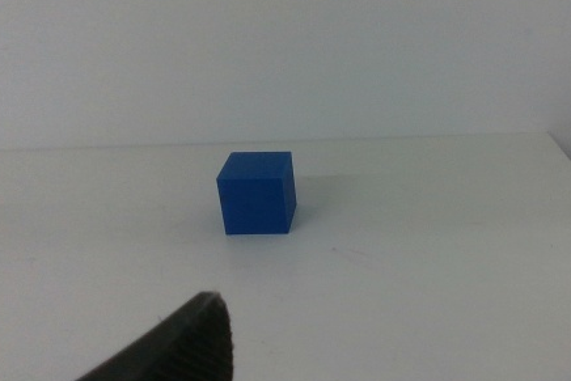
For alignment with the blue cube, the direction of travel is left.
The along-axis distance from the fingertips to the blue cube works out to 324 millimetres.
